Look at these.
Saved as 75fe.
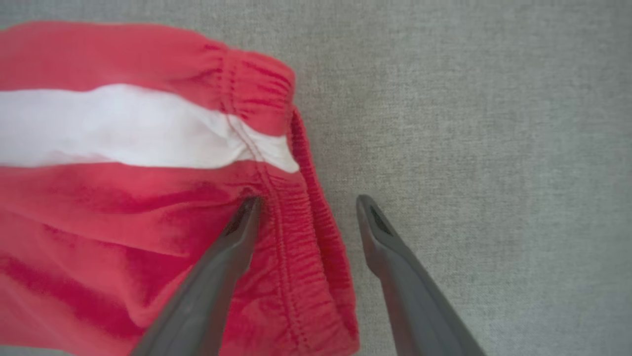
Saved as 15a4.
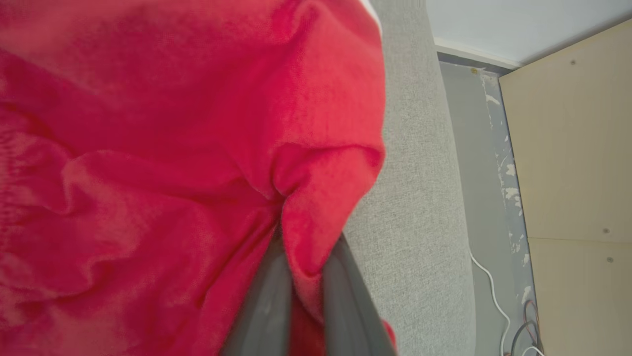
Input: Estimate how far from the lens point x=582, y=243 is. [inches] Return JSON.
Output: {"answer_in": 22.7}
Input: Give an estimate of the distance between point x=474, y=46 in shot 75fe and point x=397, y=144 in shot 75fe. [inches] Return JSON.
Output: {"answer_in": 2.0}
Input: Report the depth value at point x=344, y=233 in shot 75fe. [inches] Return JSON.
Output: {"answer_in": 4.4}
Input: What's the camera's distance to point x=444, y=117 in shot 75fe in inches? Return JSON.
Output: {"answer_in": 4.1}
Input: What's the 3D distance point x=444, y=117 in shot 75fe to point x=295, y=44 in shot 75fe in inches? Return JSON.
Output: {"answer_in": 2.9}
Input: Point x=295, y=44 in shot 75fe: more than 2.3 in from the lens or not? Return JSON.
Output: {"answer": true}
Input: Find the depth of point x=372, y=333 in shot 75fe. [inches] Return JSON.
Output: {"answer_in": 4.8}
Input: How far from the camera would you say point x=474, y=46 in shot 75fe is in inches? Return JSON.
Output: {"answer_in": 3.9}
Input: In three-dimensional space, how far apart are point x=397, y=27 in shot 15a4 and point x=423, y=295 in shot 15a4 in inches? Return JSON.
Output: {"answer_in": 8.6}
